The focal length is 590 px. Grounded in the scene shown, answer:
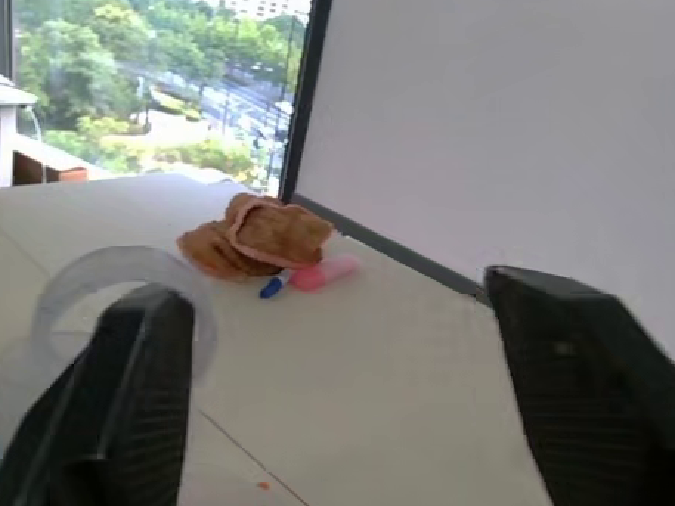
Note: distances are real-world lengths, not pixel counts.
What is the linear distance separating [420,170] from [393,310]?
0.24 metres

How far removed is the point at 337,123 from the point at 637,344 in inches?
33.41

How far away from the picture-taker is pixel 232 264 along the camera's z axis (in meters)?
0.61

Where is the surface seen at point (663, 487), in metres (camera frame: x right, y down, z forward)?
(0.036, 0.026, 0.066)

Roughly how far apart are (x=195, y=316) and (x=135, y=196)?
775mm

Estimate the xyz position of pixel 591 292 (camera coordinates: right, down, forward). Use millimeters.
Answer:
(35, 6, 84)

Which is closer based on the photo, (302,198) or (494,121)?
(494,121)

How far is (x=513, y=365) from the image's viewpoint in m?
0.10

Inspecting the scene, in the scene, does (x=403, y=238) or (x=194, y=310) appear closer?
(x=194, y=310)

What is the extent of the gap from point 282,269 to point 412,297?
0.16 m

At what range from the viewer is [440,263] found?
0.81 meters

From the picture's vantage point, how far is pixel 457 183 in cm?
78.0

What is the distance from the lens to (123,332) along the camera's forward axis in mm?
74

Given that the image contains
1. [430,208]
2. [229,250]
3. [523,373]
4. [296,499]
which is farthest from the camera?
[430,208]

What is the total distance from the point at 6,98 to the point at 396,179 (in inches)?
35.27

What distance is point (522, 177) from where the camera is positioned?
72.8 cm

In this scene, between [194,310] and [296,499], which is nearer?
[194,310]

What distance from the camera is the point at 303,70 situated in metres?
0.93

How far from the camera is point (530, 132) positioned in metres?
0.72

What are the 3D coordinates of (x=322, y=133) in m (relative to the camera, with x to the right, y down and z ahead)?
(-0.025, -0.187, 0.916)

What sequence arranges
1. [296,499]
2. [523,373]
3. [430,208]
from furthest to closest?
[430,208]
[296,499]
[523,373]

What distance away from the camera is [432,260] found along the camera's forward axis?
817 mm

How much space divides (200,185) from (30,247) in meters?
0.36
